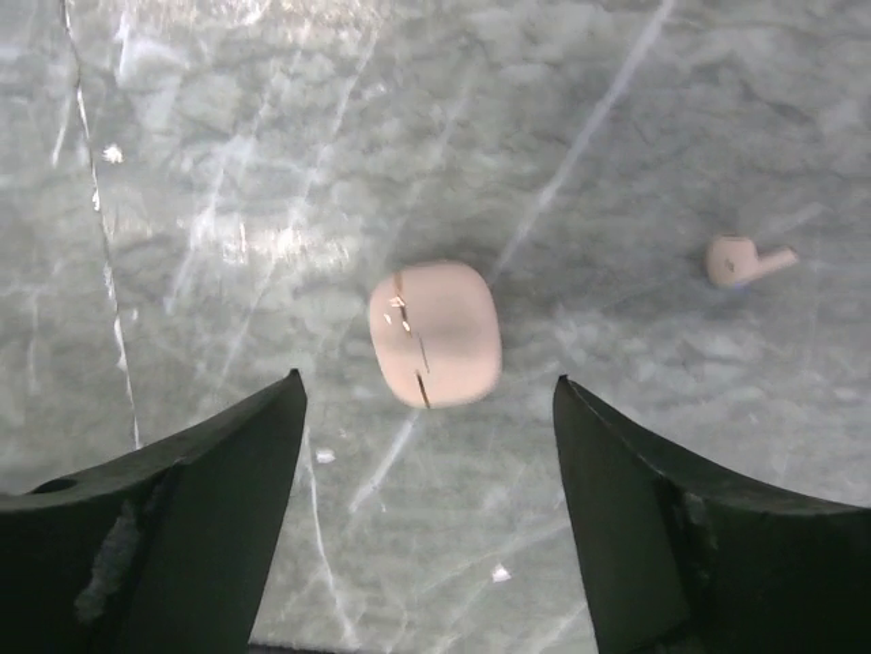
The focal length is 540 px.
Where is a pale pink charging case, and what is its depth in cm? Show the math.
Pixel: (433, 334)
Opposite edges: (424, 263), (446, 406)
Size in the image = sqrt((446 - 424)^2 + (406 - 263)^2) = 145 px
Physical size: about 5.2 cm
Depth = focal length * physical size / size in the image = 540 * 5.2 / 145 = 19.4 cm
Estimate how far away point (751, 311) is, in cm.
20.0
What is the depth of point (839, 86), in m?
0.168
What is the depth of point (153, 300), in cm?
20.8
